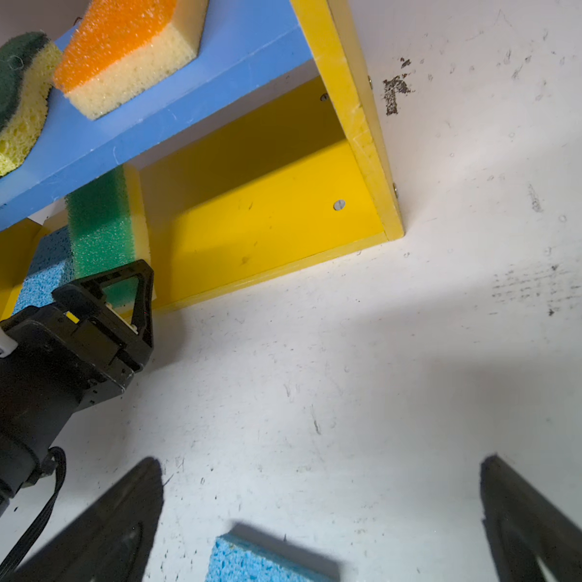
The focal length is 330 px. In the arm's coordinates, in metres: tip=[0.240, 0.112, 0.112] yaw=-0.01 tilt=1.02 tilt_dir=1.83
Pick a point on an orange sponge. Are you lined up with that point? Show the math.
Orange sponge: pixel (137, 39)
Going straight down, the gripper lands at: (397, 472)
Gap right in the image ≈ -0.059 m
Gap up in the image ≈ 0.152 m
Image right, in the arm's axes = (cos(yaw), sin(yaw)) = (cos(-0.01), sin(-0.01)) = (1.000, -0.010)
Image up, in the arm's axes = (-sin(yaw), cos(yaw)) = (0.010, 1.000)
Move = gap right * image right + gap up * image up = -0.059 * (1.000, -0.010) + 0.152 * (0.010, 1.000) = (-0.057, 0.153) m
Target = tip + move = (0.240, 0.112) + (-0.057, 0.153) = (0.183, 0.265) m
Length of the move = sqrt((-0.057)^2 + 0.153^2) = 0.163 m
Lined up (within 0.02 m)? 0.163 >= 0.02, so no
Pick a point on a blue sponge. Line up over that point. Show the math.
Blue sponge: pixel (240, 560)
Going straight down, the gripper lands at: (397, 472)
Gap right in the image ≈ -0.089 m
Gap up in the image ≈ -0.040 m
Image right, in the arm's axes = (cos(yaw), sin(yaw)) = (cos(-0.01), sin(-0.01)) = (1.000, -0.010)
Image up, in the arm's axes = (-sin(yaw), cos(yaw)) = (0.010, 1.000)
Move = gap right * image right + gap up * image up = -0.089 * (1.000, -0.010) + (-0.040) * (0.010, 1.000) = (-0.089, -0.039) m
Target = tip + move = (0.240, 0.112) + (-0.089, -0.039) = (0.151, 0.073) m
Length of the move = sqrt((-0.089)^2 + (-0.039)^2) = 0.097 m
Already lined up (within 0.02 m)? 0.097 >= 0.02, so no
